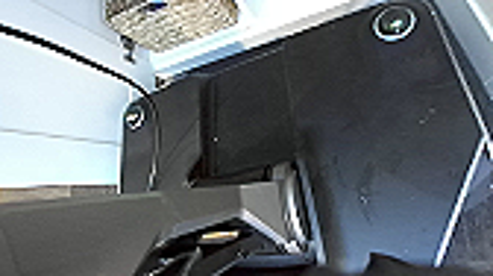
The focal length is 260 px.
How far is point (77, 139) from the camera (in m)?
0.598
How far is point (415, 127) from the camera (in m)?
0.350
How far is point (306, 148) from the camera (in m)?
0.410
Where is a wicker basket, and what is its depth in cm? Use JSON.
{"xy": [159, 24], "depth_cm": 69.4}
